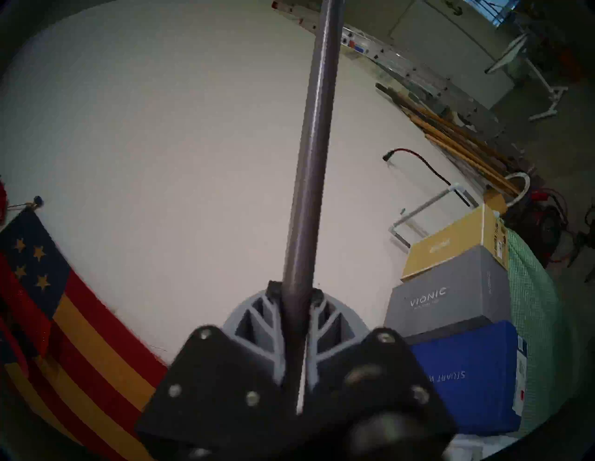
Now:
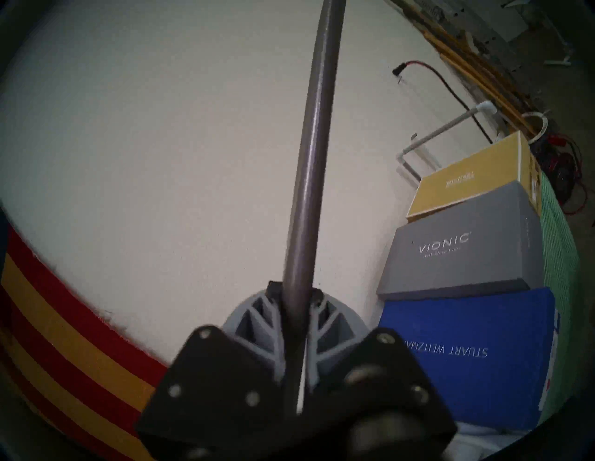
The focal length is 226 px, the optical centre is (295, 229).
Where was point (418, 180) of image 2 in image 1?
[408, 247]
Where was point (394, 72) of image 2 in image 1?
[384, 158]
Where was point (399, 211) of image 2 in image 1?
[394, 273]
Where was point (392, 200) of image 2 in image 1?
[388, 264]
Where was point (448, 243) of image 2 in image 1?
[431, 296]
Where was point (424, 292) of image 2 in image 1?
[416, 336]
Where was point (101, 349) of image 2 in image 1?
[150, 380]
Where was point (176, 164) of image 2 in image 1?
[221, 235]
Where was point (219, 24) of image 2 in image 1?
[250, 126]
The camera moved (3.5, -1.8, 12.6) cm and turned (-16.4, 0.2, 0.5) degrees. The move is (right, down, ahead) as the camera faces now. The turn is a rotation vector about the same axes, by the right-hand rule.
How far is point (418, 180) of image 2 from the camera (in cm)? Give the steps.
In image 1: (408, 247)
Lens distortion: small
Without the rotation = (408, 247) rotated by (16.4, -0.2, -0.5) degrees = (409, 181)
Shift in x = 409 − 418 = -9 px, too small to triangulate
Estimated depth ≈ 67.7 cm
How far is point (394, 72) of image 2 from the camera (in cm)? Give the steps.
In image 1: (384, 158)
Lens distortion: too large to triangulate
Estimated depth ≈ 79.7 cm
